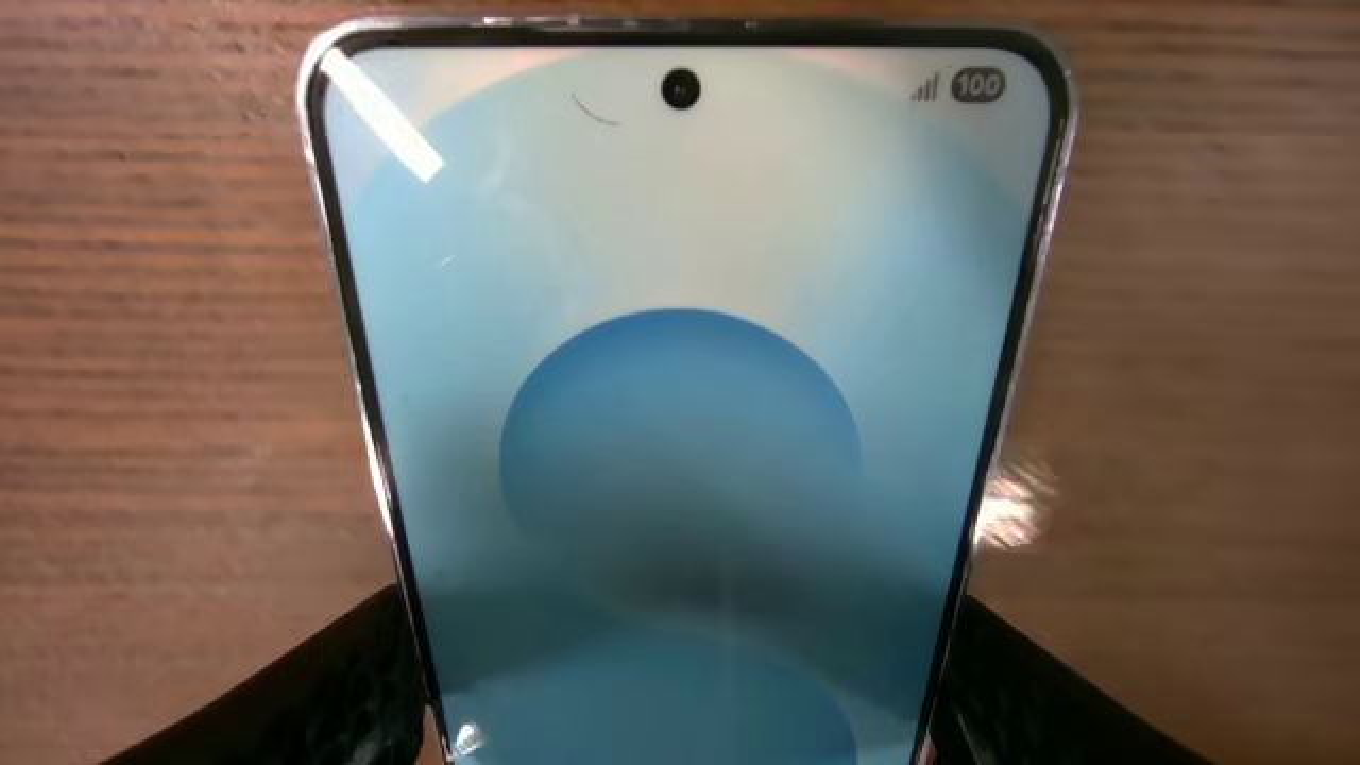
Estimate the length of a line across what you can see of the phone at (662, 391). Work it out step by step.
Physical span: about 7.3 cm
Edges: (360, 391), (1008, 391)
Apparent span = 1008 - 360 = 648 px
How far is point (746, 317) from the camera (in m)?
0.074
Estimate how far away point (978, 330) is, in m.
0.073
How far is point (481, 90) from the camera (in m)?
0.065
